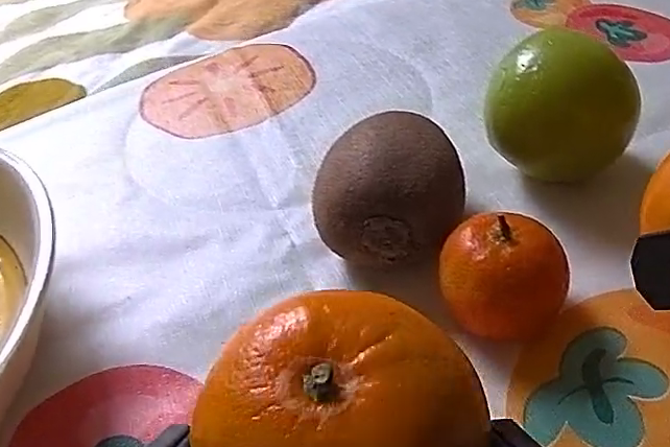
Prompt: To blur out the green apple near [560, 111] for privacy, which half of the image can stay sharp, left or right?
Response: left

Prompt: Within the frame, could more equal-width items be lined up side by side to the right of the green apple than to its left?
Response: no

